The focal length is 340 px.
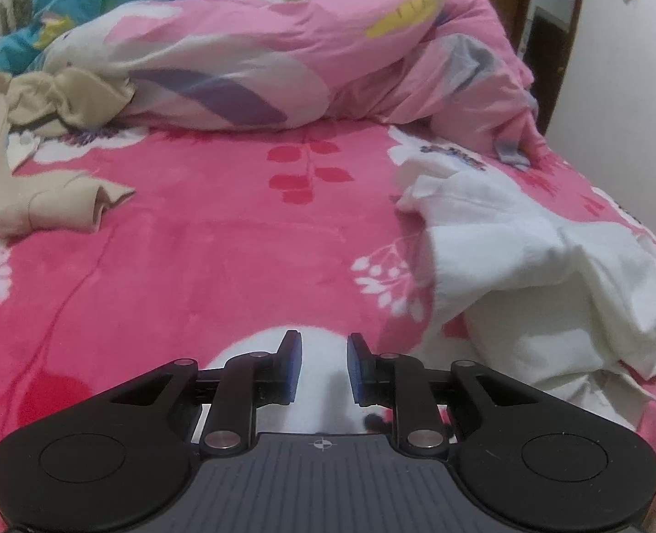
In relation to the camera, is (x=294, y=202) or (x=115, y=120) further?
(x=115, y=120)

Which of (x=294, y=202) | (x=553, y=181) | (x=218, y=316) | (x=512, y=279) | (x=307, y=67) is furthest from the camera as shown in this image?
(x=553, y=181)

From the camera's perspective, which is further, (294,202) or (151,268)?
(294,202)

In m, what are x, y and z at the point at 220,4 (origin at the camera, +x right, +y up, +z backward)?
(-0.151, 0.369, -0.361)

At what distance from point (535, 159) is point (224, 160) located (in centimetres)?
62.2

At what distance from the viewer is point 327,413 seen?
0.154 metres

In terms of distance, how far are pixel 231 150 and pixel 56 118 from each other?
1.028ft

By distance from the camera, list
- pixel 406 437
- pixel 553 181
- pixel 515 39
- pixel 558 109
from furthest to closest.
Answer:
pixel 515 39 → pixel 558 109 → pixel 553 181 → pixel 406 437

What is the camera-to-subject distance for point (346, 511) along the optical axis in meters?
0.044

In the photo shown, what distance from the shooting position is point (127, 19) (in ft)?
1.110

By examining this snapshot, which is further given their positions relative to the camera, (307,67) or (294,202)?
(307,67)

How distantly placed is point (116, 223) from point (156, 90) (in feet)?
0.850

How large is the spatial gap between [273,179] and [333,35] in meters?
0.219

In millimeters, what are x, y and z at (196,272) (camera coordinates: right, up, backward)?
(-87, -4, -215)

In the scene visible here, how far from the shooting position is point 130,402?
2.87 inches

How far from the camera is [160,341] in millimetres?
167

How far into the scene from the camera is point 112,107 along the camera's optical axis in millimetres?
374

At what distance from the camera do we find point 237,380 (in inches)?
3.33

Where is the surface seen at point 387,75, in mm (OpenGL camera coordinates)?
(108, 339, -538)

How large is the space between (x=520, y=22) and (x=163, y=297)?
9.502 feet

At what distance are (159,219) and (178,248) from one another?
1.88 inches

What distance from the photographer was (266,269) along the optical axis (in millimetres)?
232

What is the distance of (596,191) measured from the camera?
2.165 ft
